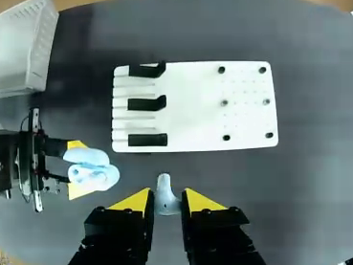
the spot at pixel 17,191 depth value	36.3 cm
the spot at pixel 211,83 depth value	34.7 cm
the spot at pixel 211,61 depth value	35.1 cm
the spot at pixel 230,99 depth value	34.4 cm
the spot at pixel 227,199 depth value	34.0 cm
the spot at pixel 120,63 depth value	36.8 cm
